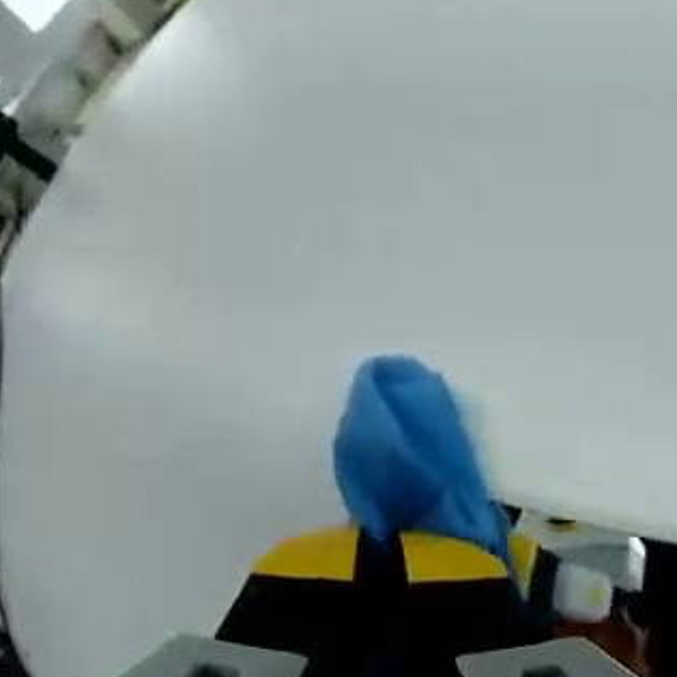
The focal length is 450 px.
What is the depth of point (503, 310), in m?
0.15
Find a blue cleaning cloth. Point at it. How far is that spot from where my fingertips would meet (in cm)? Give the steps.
Where the fingertips would meet: at (395, 508), depth ≈ 12.8 cm
Blue cleaning cloth: at (409, 476), depth ≈ 10.9 cm
Forward = object depth − fingertip depth = 10.9 − 12.8 = -1.9 cm
Right of the fingertips ≈ 0.2 cm
Down from the fingertips ≈ -1.7 cm
Total distance = √(forward² + right² + down²) = √((-1.9)² + 0.2² + (-1.7)²) = 2.6 cm
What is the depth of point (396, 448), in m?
0.11
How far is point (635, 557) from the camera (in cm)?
9.8
